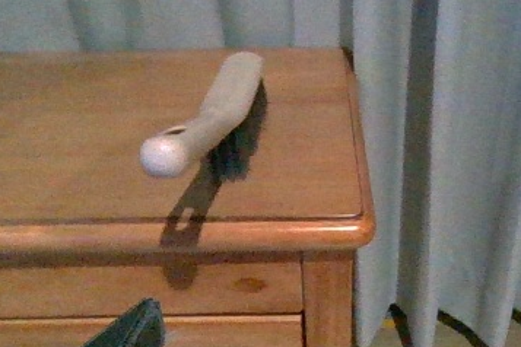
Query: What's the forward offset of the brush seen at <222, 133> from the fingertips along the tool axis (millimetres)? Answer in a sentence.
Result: The remaining forward travel before the fingers are even with the brush seen at <222, 133> is 287 millimetres.
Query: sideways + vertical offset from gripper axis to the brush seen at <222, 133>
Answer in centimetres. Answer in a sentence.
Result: Aligning the claw with the brush seen at <222, 133> in the end effector's frame takes 9.4 centimetres to the left and 9.4 centimetres down.
